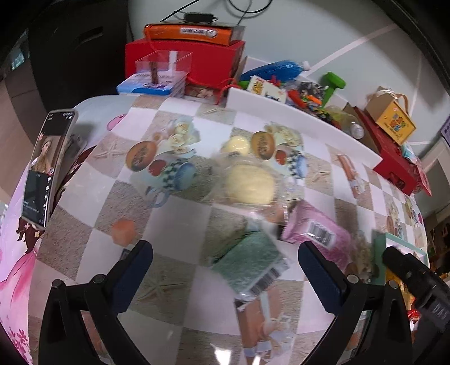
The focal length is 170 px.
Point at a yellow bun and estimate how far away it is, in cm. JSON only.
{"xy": [249, 184], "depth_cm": 16.6}
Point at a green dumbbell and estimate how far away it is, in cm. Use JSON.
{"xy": [335, 82], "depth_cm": 37.8}
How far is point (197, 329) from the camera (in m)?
0.125
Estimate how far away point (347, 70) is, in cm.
36.1
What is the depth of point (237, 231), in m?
0.184
